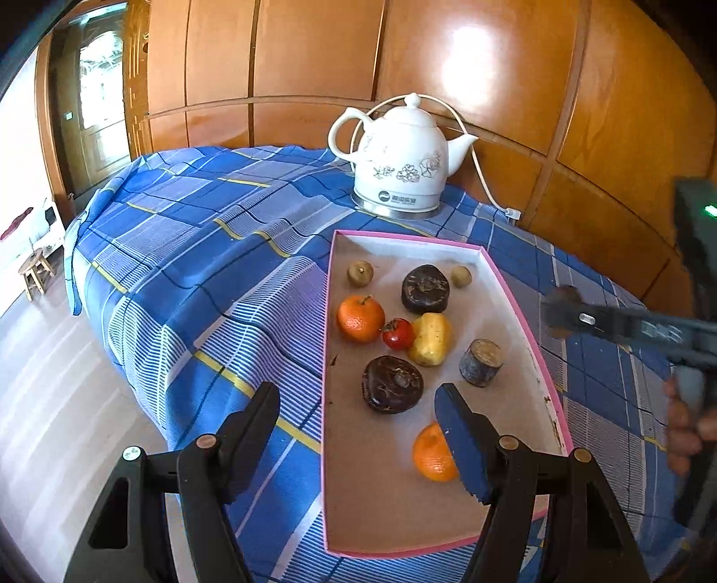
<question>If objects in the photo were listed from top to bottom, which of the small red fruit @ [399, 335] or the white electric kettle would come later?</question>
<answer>the small red fruit</answer>
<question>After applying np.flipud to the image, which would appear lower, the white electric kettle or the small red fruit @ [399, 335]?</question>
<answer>the white electric kettle</answer>
